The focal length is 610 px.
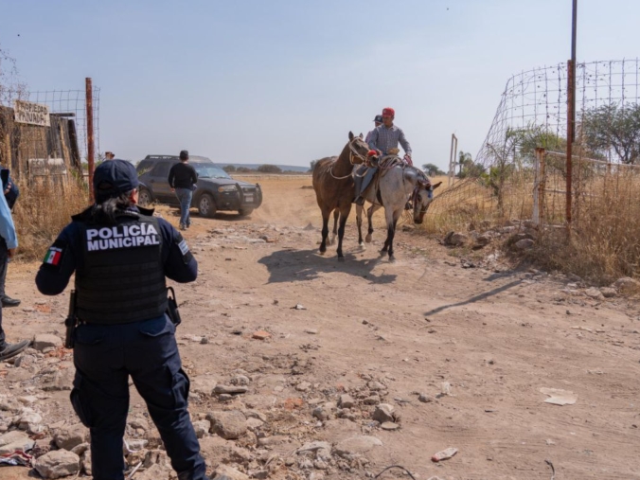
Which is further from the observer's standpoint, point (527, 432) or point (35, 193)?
point (35, 193)

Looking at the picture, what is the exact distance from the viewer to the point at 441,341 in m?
6.45

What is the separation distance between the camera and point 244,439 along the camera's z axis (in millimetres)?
4312

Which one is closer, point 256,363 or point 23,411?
point 23,411

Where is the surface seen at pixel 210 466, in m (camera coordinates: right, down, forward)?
(-0.71, 1.47, 3.98)

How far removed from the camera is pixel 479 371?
5556 millimetres

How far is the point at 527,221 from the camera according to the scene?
10.6m

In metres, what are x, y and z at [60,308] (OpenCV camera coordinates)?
(-3.30, 0.87, 7.80)

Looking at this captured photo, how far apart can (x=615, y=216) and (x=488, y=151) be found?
4211 millimetres

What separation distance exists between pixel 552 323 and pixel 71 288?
249 inches

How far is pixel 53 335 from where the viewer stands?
257 inches

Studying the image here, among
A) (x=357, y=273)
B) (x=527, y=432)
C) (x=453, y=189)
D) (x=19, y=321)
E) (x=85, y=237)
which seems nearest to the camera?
(x=85, y=237)

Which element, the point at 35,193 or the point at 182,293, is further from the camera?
the point at 35,193

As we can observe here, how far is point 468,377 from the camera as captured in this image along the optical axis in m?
5.41

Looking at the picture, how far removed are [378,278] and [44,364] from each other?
16.6 ft

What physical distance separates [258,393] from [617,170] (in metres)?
7.29

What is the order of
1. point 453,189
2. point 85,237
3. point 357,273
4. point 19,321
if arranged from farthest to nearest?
point 453,189
point 357,273
point 19,321
point 85,237

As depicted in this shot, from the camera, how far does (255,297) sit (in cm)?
828

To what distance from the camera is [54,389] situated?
5211 mm

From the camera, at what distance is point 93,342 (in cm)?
318

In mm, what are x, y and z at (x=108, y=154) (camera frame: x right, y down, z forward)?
(-5144, -2075, 14852)

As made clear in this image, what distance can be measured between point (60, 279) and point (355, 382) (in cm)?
277

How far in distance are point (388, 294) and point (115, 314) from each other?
5.62 meters
